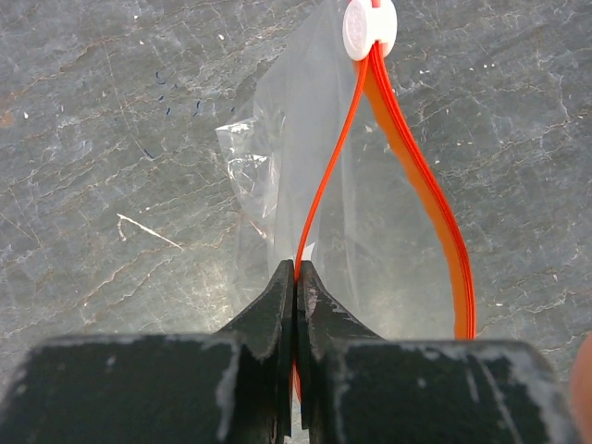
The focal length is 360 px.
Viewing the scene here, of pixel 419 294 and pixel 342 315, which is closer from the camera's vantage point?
pixel 342 315

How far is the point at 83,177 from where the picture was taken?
324mm

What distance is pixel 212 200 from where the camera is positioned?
1.072 ft

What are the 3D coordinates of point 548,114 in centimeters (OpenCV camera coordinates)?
(23.1, -10.0, 33.4)

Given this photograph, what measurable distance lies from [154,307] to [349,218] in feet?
0.638

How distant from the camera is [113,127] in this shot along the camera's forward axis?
1.065 ft

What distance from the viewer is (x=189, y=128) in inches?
12.84

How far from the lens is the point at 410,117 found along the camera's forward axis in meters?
0.331

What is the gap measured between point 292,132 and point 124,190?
0.528ft

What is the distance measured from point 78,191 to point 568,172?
1.487ft

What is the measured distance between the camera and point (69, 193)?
32.4cm

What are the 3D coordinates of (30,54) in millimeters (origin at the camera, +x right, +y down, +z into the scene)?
(-244, -151, 323)

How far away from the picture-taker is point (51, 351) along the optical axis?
0.109 feet

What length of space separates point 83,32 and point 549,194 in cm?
45.4

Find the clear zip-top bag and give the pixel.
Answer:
[305,177]

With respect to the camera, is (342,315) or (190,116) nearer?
(342,315)

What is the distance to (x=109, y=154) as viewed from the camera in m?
0.325

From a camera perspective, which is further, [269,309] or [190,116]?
[190,116]

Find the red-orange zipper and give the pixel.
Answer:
[435,203]
